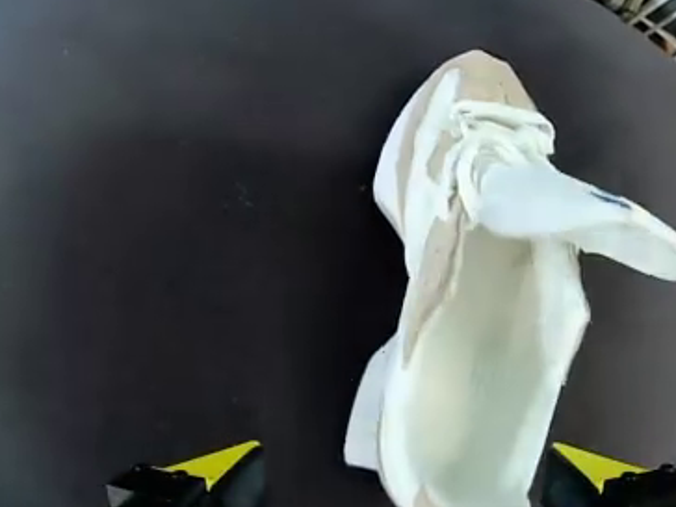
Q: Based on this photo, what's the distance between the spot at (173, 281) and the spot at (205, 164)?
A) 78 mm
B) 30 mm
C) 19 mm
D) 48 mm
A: A)
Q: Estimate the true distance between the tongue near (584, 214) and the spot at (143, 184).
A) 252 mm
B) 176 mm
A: A)
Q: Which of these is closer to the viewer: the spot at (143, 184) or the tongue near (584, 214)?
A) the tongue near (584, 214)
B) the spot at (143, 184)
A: A)
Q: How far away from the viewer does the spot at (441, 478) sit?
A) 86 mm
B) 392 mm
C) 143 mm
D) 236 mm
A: C)
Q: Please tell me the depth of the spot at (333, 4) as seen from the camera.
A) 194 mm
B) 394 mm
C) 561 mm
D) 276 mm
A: D)
